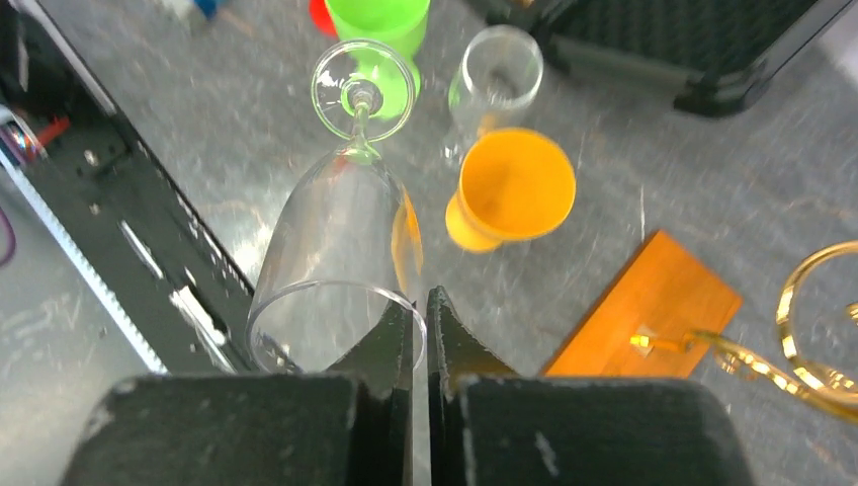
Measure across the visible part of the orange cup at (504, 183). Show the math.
Physical size ≈ 8.3 cm
Edge pixels: (490, 132), (521, 240)
Apparent size = sqrt((521 - 490)^2 + (240 - 132)^2) = 112 px
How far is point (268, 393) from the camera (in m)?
0.03
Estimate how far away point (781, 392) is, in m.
0.48
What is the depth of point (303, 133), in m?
0.48
